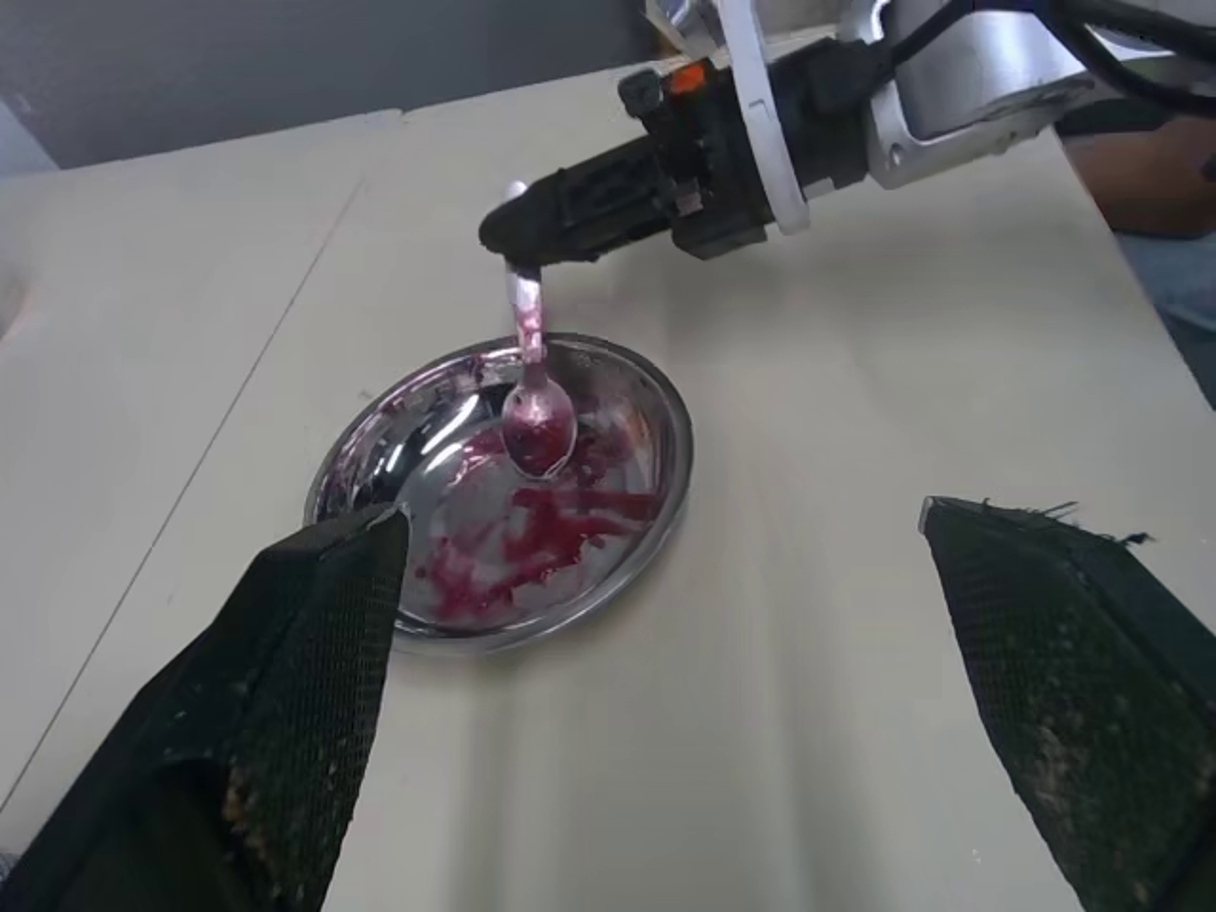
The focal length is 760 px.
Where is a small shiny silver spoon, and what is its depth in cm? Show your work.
Position in the image: (534, 388)
Opposite edges: (539, 295), (539, 477)
Size in pixels = 477 - 295 = 182 px
Physical size ≈ 7.1 cm
Distance from the camera = focal length · physical size / size in pixels = 760 · 7.1 / 182 = 29.6 cm
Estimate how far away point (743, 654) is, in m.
0.224
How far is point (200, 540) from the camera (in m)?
0.310
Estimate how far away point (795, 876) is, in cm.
18.5
